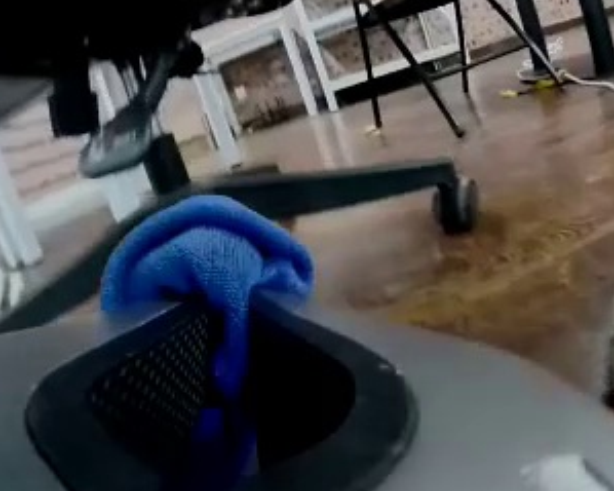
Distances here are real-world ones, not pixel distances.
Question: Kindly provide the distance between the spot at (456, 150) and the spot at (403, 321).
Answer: Roughly 493 mm

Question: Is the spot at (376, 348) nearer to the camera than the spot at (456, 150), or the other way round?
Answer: The spot at (376, 348)

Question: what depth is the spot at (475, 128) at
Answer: Roughly 747 mm

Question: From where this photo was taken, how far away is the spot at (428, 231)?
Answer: Roughly 444 mm

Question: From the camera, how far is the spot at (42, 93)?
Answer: Roughly 1143 mm

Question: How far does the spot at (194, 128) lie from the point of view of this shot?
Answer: Roughly 2043 mm

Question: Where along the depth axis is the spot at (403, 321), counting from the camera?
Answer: Roughly 323 mm

